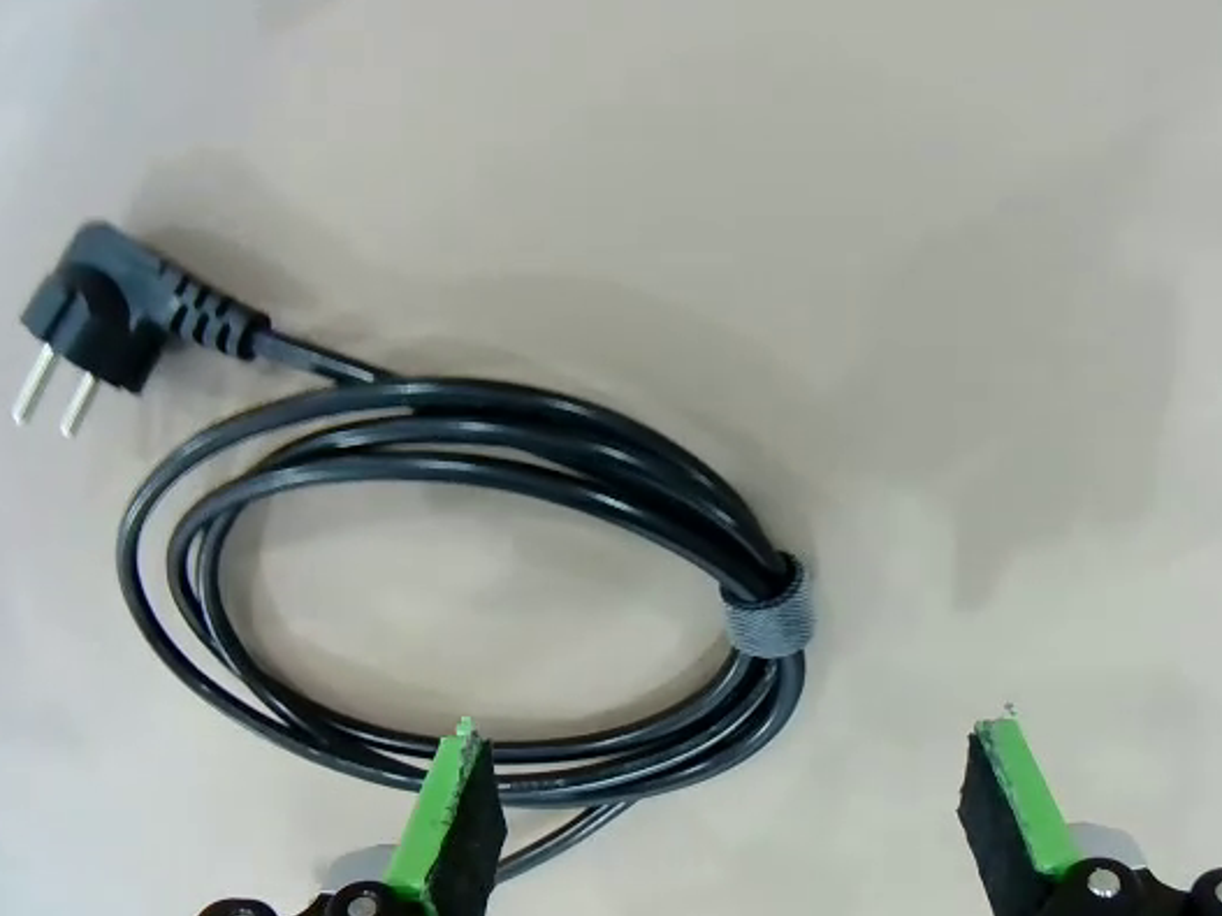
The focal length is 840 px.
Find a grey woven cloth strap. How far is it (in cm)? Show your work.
Location: (768, 629)
Edge pixels: (734, 646), (810, 590)
Size in the image = sqrt((810 - 734)^2 + (646 - 590)^2) = 94 px
Actual size: about 1.9 cm
Distance from the camera = focal length * actual size / size in the image = 840 * 1.9 / 94 = 17.0 cm
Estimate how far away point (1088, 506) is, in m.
0.169
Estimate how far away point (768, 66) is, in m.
0.138
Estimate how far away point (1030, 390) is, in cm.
16.0
